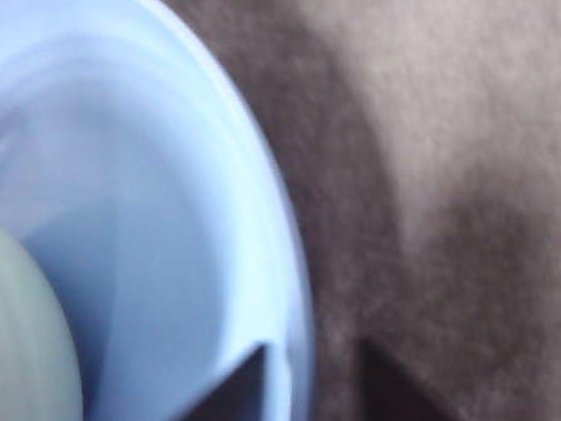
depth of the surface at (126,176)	6.4in
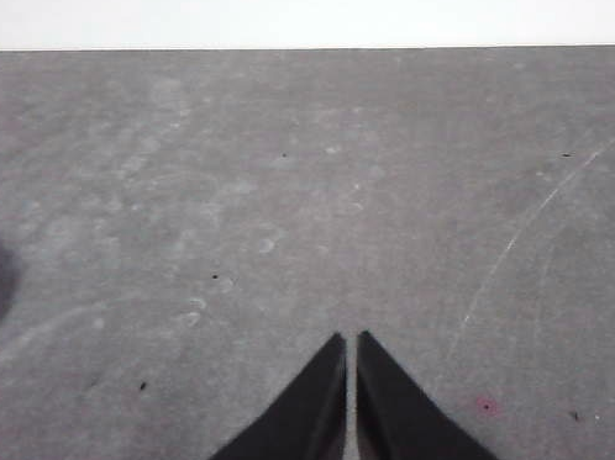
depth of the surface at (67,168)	18.3in
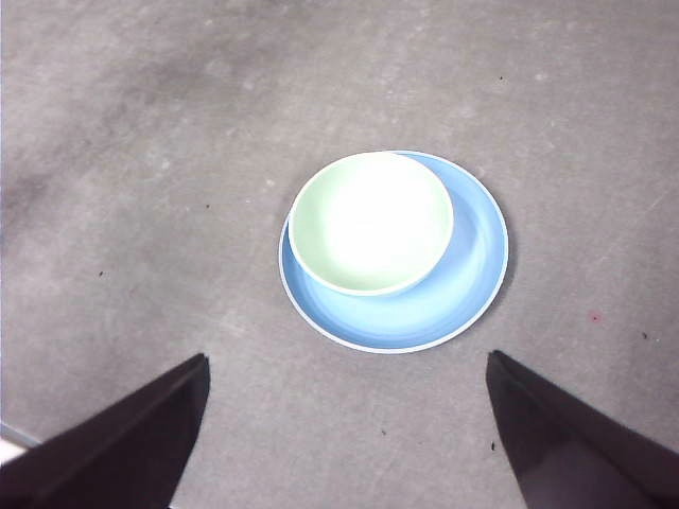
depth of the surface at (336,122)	20.7in
